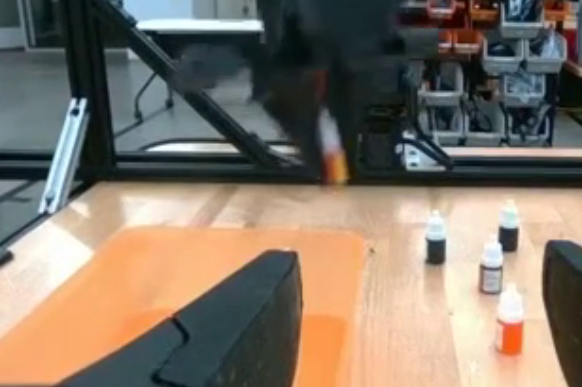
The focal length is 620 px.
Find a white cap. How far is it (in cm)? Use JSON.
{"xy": [490, 259], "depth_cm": 50.9}
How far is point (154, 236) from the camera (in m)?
0.464
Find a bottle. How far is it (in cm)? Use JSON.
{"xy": [511, 314], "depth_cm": 42.6}
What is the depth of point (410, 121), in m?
0.772
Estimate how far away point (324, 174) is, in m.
0.413
